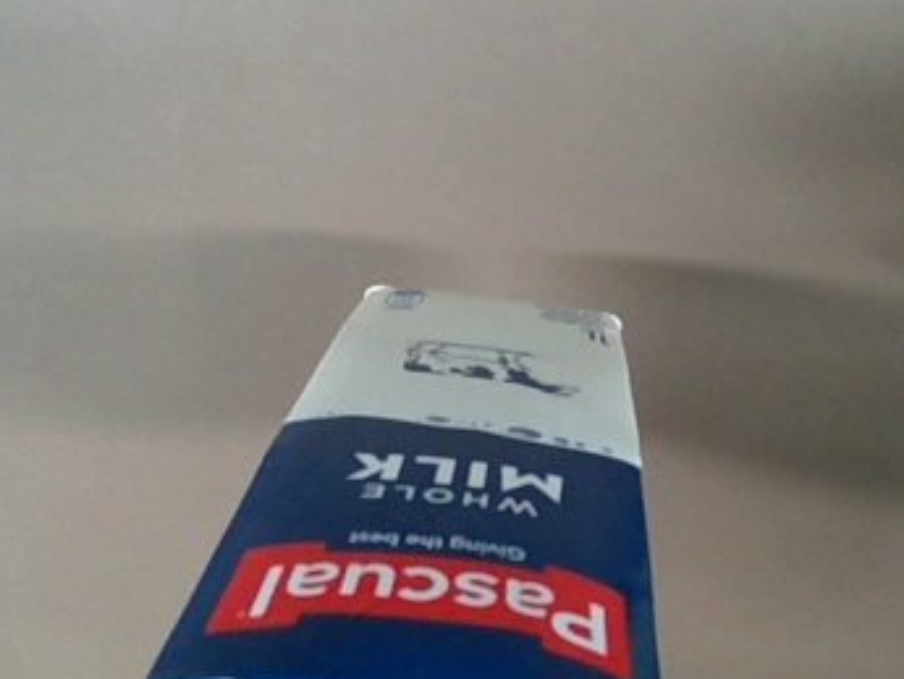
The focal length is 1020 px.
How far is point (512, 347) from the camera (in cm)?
21.2
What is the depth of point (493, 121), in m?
0.400
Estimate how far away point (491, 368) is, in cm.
20.1
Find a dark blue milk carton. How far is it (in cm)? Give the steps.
Pixel: (410, 656)
Endpoints: (161, 655), (656, 655)
Span in the image = 656 − 161 = 495 px
Physical span ≈ 6.1 cm
Distance from the camera = focal length × physical span ÷ span in the image = 1020 × 6.1 ÷ 495 = 12.6 cm
